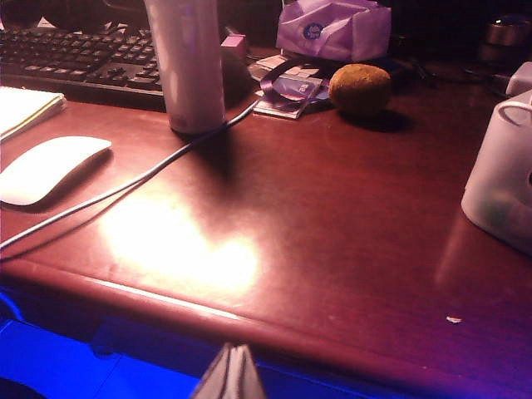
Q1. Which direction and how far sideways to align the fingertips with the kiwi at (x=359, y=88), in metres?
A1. right: 0.10

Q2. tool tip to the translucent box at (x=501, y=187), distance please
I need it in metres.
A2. 0.24

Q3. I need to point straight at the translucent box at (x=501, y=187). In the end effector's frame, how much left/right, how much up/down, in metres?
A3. right: 0.16; down: 0.04

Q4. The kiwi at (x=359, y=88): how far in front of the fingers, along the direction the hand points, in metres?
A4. 0.36

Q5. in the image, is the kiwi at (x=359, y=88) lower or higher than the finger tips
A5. higher

